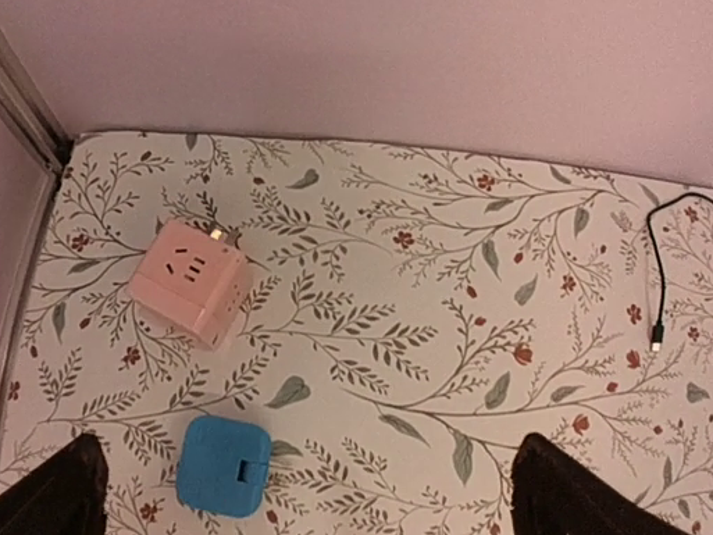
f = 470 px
Q1. Which way should the pink cube at column 191, row 281 slide to reach the nearer side edge of the photo, left or right?
A. right
B. left
A1. B.

Q2. Would shifting the gripper to the left, as the camera sees it, shrink its sideways misalignment with the small blue block at column 225, row 463?
A. no
B. yes
A2. B.

Q3. Suppose the small blue block at column 225, row 463 is slid to the right in the camera's view while the gripper stays still. Relative to the gripper, is the small blue block at column 225, row 463 moving toward it or away from it?
A. toward it
B. away from it
A3. A.

Q4. Turn the image a quarter turn anticlockwise: which of the small blue block at column 225, row 463 or the pink cube at column 191, row 281 is then nearer the left-hand edge?
A. the pink cube
B. the small blue block
A4. A.

Q5. Scanning this image left to right, as in English, would you reach the pink cube at column 191, row 281 after or before the centre?
A. after
B. before
A5. B.

